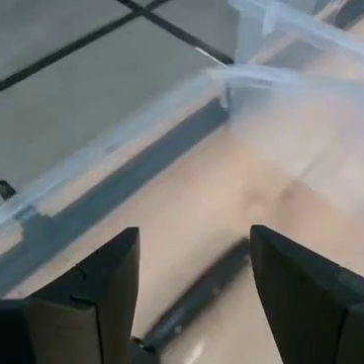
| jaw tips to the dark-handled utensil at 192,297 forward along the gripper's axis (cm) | 11.0 |
